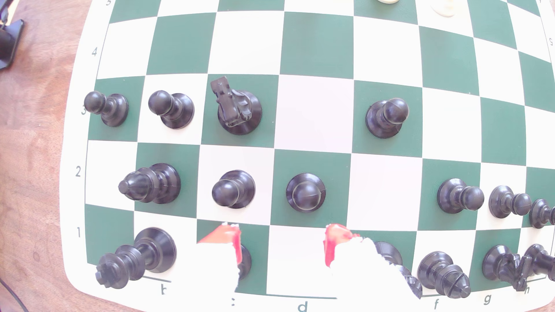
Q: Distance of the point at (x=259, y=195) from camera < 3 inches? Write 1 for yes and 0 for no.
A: 0
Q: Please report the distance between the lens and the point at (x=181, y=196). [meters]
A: About 0.174 meters.
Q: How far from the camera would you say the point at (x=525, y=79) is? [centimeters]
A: About 16.6 centimeters.
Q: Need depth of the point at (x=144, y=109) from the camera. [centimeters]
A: About 17.2 centimeters.
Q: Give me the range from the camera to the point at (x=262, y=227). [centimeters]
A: About 17.4 centimeters.
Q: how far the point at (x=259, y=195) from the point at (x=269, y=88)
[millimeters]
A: About 52 millimeters.
